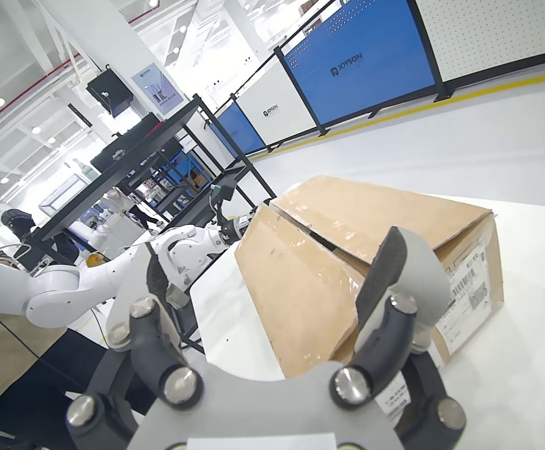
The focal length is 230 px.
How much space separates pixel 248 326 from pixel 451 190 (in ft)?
4.162

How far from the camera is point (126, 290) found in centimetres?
9.2

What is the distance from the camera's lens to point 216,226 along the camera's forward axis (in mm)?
549

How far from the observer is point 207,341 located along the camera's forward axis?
21.44 inches

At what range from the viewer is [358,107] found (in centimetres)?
245.0

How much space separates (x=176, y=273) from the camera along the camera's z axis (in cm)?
55.2

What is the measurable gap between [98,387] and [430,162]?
1785mm

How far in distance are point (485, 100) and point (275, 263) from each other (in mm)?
2147

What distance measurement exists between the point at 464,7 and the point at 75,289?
2.522 meters

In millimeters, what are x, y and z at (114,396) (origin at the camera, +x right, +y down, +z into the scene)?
(-50, 55, 71)

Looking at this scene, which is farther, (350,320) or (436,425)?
(350,320)

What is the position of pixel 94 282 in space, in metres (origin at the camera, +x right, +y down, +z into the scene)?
(-0.390, 0.126, 0.492)

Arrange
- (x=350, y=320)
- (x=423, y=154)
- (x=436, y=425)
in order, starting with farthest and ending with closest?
(x=423, y=154) > (x=350, y=320) > (x=436, y=425)

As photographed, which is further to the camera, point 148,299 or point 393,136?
point 393,136

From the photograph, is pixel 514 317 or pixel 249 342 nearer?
pixel 514 317

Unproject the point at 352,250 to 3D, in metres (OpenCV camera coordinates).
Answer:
(0.086, 0.031, 0.254)

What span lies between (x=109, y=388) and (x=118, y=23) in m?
4.416

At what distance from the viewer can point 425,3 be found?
142.5 cm

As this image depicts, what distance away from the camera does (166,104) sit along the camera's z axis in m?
3.296

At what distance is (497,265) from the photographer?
0.761ft

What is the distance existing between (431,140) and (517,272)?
165.5 centimetres

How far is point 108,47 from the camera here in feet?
9.281

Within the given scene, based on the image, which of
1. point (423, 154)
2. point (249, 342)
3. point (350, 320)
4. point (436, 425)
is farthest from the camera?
point (423, 154)
